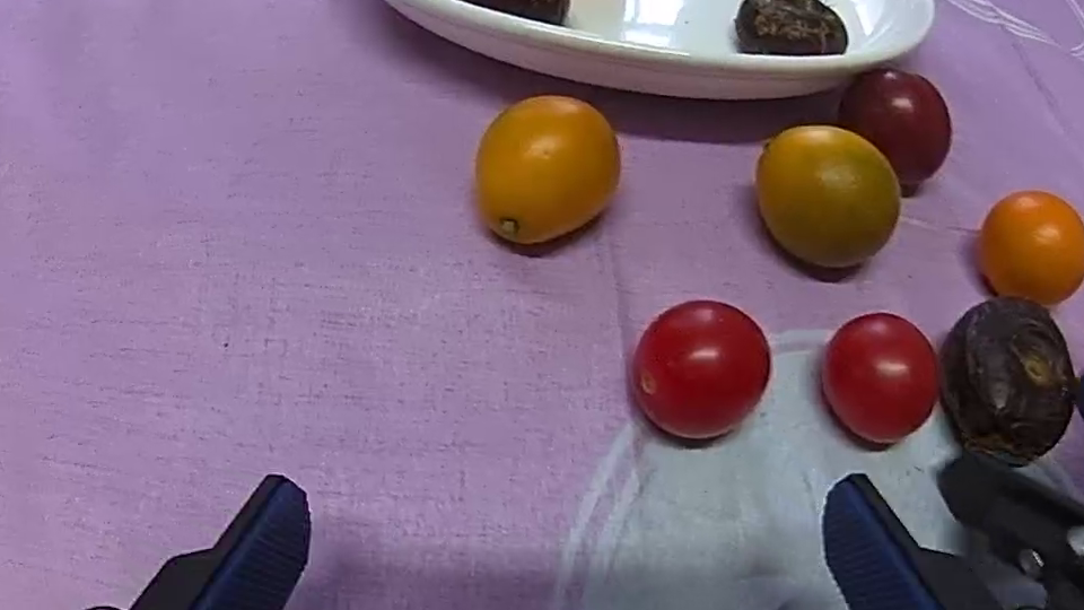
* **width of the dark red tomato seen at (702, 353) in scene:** 0.028 metres
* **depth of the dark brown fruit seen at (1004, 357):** 0.149 metres
